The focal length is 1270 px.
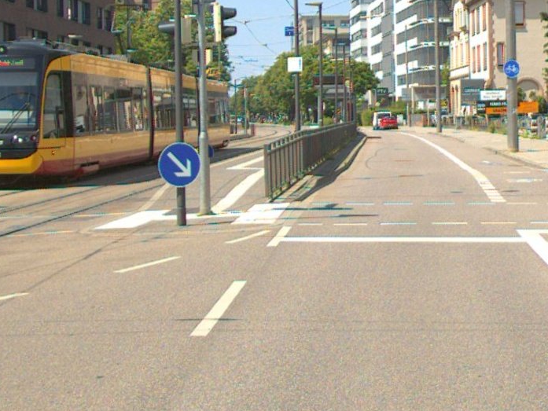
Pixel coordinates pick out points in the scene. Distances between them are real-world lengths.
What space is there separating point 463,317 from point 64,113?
23.7 m

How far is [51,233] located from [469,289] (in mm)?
8936

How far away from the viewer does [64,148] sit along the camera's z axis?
106ft

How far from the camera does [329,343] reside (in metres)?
8.86

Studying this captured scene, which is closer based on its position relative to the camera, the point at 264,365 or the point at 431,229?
the point at 264,365

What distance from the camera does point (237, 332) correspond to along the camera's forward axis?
31.0ft

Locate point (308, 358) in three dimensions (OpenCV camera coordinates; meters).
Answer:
(0.23, 0.96, 8.48)

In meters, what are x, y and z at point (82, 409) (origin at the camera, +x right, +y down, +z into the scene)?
(-0.99, 1.02, 6.97)

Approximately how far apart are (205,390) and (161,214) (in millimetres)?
13885

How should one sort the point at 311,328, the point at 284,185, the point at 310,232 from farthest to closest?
the point at 284,185 → the point at 310,232 → the point at 311,328

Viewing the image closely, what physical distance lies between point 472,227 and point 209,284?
6.35 meters

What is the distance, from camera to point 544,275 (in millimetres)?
12350

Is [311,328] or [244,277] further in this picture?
[244,277]

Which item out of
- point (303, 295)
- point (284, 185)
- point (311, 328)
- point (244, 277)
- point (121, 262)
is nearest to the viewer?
point (311, 328)

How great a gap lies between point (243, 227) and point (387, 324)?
8.27 m

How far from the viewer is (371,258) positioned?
14.2 meters

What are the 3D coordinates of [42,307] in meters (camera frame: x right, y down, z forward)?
(-1.94, 0.81, 11.16)

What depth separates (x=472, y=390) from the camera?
7118 millimetres

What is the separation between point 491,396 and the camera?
7.00 metres

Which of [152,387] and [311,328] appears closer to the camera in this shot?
[152,387]

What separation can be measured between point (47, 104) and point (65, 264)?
1863cm

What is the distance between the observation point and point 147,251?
50.1 feet

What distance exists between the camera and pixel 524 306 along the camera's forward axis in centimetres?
1034
